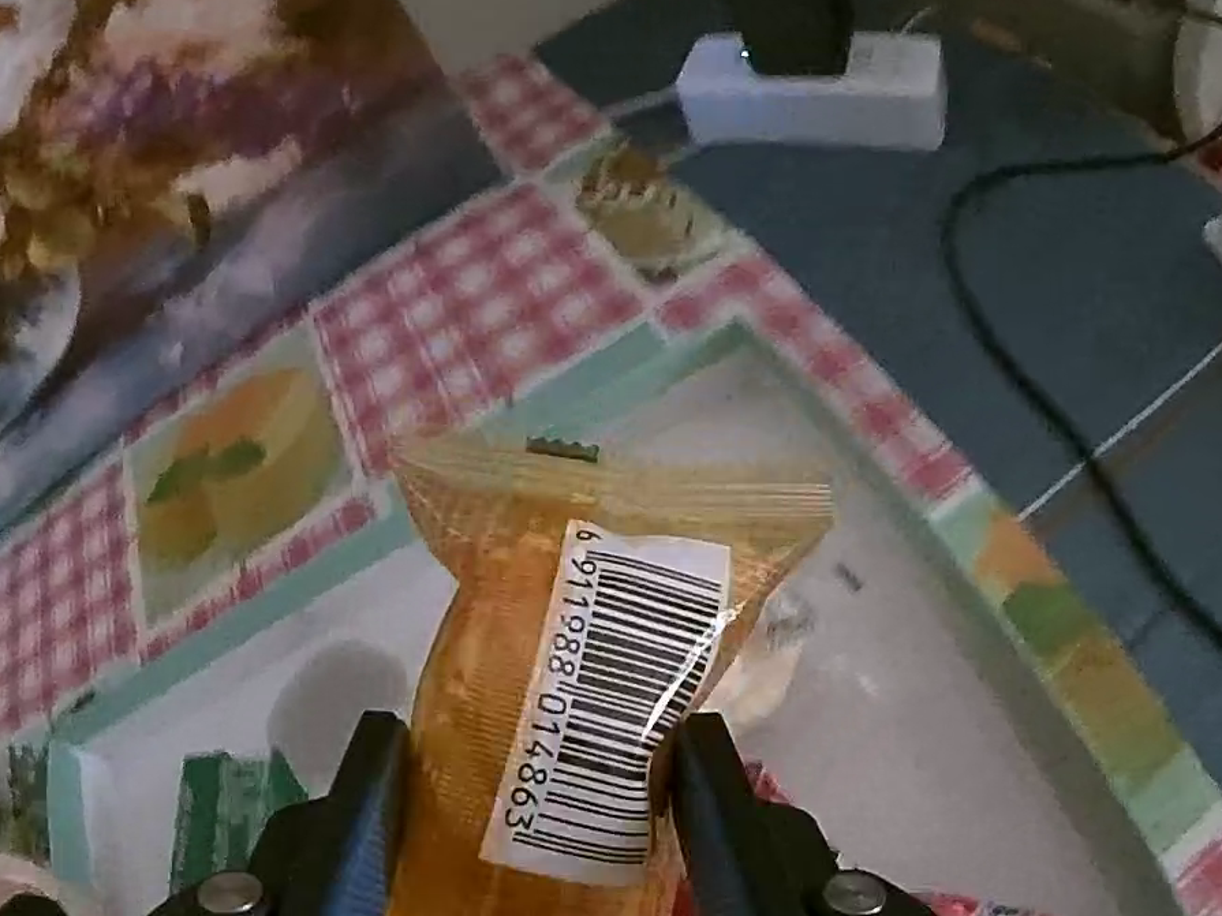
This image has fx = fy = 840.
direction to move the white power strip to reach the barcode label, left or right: left
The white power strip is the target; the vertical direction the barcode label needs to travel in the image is up.
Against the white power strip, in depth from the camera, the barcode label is closer.
